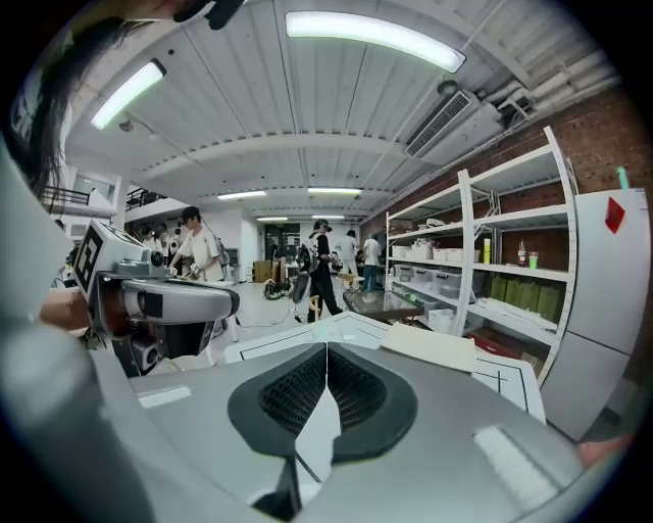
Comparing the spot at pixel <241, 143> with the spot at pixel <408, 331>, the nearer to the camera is the spot at pixel <408, 331>.
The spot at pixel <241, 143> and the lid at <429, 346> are 3.05 meters apart.
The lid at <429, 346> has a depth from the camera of 0.34 meters.
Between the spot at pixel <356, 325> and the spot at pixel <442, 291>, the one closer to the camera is the spot at pixel <356, 325>.
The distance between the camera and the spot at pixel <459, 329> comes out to 1.29 meters.
